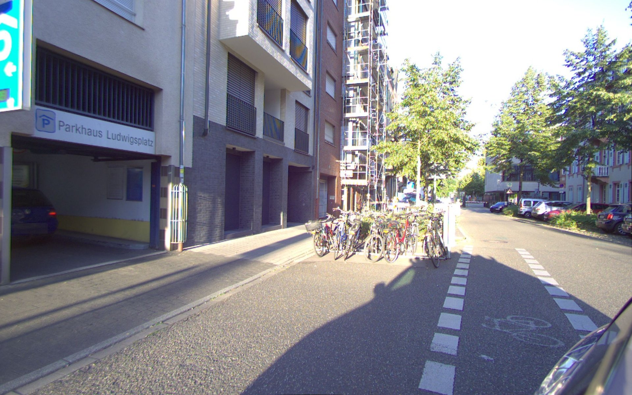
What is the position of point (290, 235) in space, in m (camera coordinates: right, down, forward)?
(-0.73, 1.41, 11.41)

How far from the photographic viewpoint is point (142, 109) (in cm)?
860

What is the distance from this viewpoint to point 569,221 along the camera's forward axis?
63.3 feet

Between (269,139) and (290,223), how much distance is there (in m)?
4.98

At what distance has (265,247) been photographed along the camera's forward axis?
8880 mm

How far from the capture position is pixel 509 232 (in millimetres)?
13955

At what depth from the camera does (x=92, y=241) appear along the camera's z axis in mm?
8511

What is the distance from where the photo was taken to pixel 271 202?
45.6 feet

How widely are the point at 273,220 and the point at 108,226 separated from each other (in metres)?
6.27

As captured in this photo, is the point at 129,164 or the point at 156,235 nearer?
the point at 156,235

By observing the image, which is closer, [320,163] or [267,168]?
[267,168]

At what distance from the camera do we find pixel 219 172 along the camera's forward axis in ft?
31.9

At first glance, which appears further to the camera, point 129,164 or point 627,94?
point 627,94

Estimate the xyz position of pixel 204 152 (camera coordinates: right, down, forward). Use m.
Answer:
(-2.98, -1.09, 9.06)

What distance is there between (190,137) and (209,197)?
171 cm

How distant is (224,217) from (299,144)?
19.1 feet

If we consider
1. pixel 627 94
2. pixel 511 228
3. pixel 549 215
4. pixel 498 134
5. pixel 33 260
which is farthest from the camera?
pixel 498 134

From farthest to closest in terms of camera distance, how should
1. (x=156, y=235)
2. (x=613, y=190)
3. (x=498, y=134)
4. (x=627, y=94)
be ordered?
(x=498, y=134) > (x=613, y=190) > (x=627, y=94) > (x=156, y=235)

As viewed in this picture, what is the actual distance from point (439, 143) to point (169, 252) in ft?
32.8

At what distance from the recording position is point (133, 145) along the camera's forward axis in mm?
7152

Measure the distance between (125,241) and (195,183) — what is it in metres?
2.23

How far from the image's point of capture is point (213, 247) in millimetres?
8608

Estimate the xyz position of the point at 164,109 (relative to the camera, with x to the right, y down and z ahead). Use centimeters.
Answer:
(-349, -192, 776)
